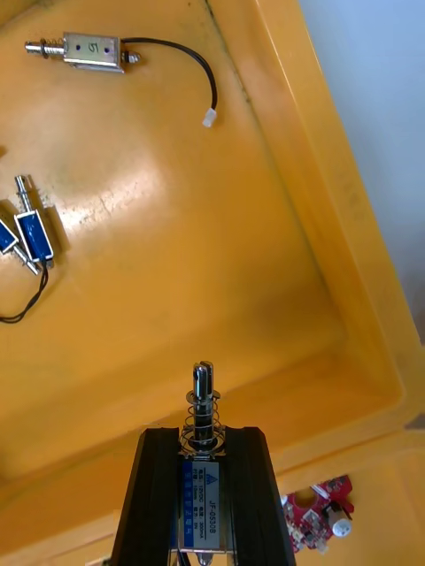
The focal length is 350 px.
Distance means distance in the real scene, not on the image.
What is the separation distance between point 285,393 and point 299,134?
16.4 centimetres

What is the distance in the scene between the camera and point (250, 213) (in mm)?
221

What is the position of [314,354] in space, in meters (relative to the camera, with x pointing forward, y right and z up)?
(0.249, 0.079, -0.057)

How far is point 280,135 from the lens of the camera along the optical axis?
0.183 metres

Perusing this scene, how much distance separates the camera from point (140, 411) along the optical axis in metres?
0.264

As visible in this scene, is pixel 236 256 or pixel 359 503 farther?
pixel 359 503

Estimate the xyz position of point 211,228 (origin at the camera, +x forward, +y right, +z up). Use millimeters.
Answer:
(224, 4, 29)

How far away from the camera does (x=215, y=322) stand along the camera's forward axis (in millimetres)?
243

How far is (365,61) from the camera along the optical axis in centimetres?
19.7

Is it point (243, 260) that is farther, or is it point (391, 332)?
point (243, 260)

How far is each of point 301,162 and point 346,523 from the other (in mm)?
276

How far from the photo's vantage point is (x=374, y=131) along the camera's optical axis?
20.8 centimetres

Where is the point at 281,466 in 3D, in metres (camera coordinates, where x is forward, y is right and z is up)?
(0.198, 0.044, -0.110)

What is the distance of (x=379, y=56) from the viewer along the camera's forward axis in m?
0.196

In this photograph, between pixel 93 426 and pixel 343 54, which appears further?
pixel 93 426

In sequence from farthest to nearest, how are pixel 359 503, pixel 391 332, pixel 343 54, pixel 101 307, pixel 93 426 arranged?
1. pixel 359 503
2. pixel 93 426
3. pixel 101 307
4. pixel 343 54
5. pixel 391 332

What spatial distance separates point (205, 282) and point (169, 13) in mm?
157

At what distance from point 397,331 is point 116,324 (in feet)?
0.568

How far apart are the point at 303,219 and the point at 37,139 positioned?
17.0 cm

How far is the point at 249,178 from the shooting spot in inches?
8.46

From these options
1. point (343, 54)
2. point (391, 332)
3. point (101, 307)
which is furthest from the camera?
point (101, 307)

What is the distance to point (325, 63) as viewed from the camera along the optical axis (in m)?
0.198

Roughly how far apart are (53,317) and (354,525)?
304mm
